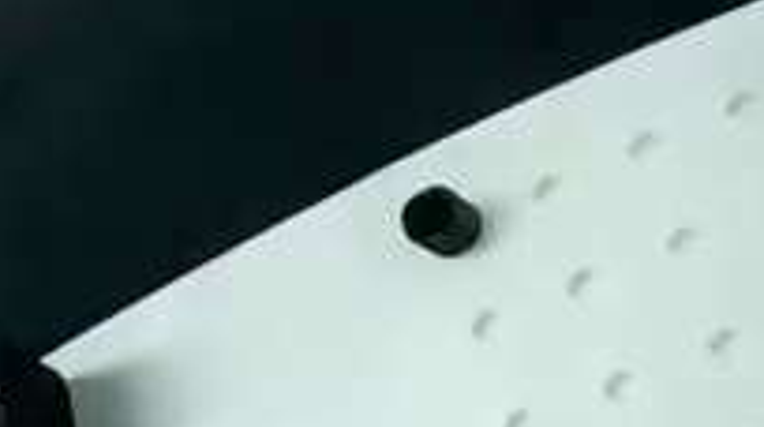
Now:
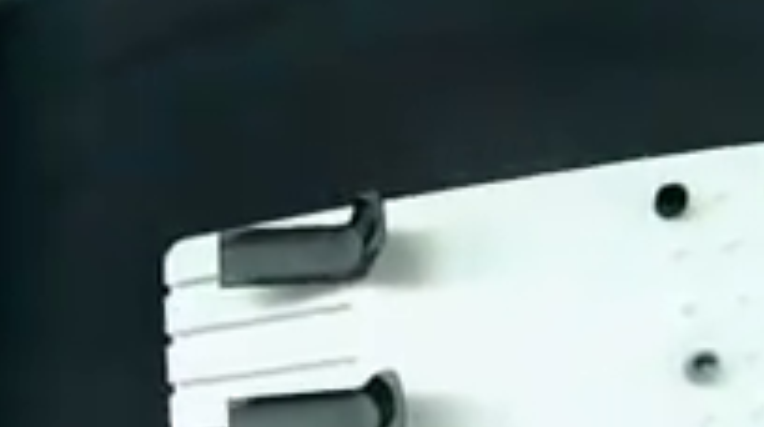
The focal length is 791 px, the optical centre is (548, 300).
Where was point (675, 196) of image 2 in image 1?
[444, 211]
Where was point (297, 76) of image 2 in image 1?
[16, 184]
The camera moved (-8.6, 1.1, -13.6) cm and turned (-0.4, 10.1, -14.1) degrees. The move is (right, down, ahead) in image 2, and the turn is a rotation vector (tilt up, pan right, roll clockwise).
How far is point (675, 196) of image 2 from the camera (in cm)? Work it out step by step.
Match in image 1: (444, 211)
Lens distortion: small
Corrected for the turn = (444, 211) rotated by (0.4, -10.1, 14.1) degrees = (326, 161)
Parallax in x = 326 − 675 = -349 px
Pixels from centre = 326 − 548 = -222 px
Depth = (focal length × move right − pixels from centre × move ahead) / parallax = (791 × (-8.6) − (-222) × (-13.6)) / (-349) = (-6802.6 − 3019.2) / (-349) = -9821.8 / (-349) = 28.1 cm
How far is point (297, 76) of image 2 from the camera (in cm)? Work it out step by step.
Match in image 1: (16, 184)
Lens distortion: too large to triangulate
Estimated depth ≈ 31.6 cm
